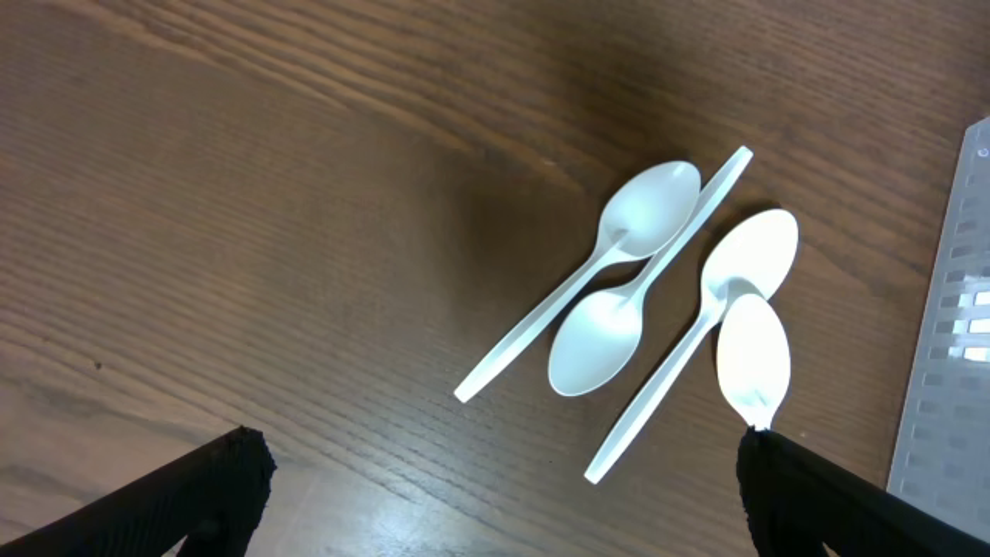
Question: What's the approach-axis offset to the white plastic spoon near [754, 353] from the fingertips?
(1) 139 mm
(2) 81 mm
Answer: (1)

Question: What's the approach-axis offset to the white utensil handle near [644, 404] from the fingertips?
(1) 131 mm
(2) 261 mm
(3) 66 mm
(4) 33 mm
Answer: (1)

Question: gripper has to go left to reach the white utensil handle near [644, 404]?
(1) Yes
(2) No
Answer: (2)

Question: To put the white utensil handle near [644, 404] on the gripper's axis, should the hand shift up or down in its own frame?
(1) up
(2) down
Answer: (2)

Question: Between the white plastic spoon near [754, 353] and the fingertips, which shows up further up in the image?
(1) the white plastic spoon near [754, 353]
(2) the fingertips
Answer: (1)

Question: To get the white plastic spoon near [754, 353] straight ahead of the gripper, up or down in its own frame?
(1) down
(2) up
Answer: (1)

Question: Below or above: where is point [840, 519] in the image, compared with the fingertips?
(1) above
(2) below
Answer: (2)

